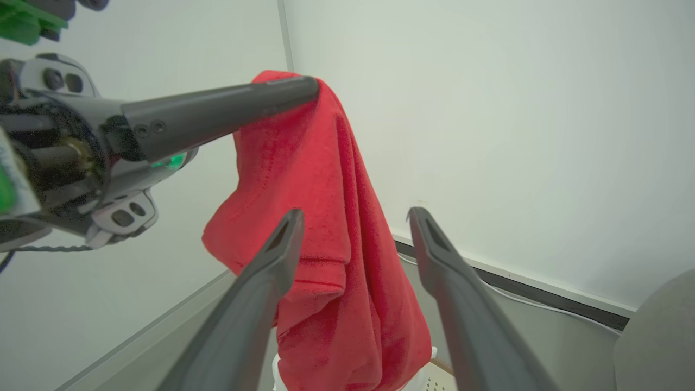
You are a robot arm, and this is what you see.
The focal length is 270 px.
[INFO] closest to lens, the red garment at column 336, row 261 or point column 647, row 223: the red garment at column 336, row 261
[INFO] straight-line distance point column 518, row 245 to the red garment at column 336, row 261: 56.4 centimeters
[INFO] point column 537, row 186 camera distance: 50.6 centimeters
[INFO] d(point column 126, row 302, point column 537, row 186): 82.2 centimeters
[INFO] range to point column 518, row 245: 56.5 centimeters
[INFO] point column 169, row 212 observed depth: 56.5 centimeters
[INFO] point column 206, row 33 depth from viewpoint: 54.5 centimeters
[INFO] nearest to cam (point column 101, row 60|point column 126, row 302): point column 101, row 60
